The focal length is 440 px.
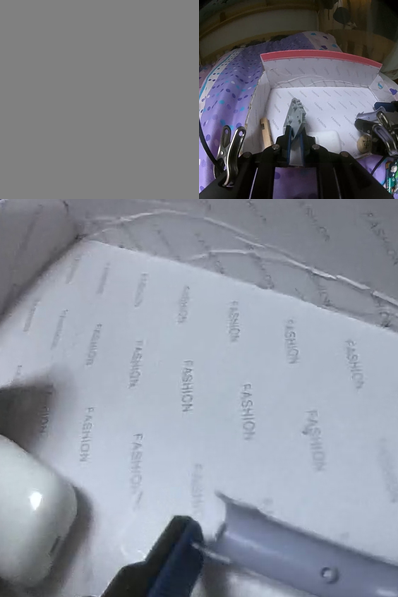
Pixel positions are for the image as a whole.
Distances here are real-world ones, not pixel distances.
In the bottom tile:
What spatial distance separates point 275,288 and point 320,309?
0.074ft

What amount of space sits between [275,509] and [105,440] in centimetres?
6.7

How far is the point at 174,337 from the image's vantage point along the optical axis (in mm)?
183

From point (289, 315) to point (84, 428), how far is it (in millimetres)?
95

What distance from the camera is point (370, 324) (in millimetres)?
167

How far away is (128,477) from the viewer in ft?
0.484

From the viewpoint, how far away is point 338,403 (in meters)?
0.148

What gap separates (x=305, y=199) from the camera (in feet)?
0.460

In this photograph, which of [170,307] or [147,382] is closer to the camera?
[147,382]

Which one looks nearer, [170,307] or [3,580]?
[3,580]

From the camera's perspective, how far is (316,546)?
108 millimetres

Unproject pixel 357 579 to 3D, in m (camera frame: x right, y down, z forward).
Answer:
(0.038, 0.046, 0.099)

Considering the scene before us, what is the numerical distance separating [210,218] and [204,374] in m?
0.067

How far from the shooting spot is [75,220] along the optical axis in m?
0.236

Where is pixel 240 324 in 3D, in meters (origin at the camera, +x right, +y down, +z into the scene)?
(0.017, -0.030, 0.180)

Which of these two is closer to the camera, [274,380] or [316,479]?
[316,479]

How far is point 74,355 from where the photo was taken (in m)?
0.188

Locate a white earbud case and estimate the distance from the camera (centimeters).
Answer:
(20, 516), 12.4 centimeters
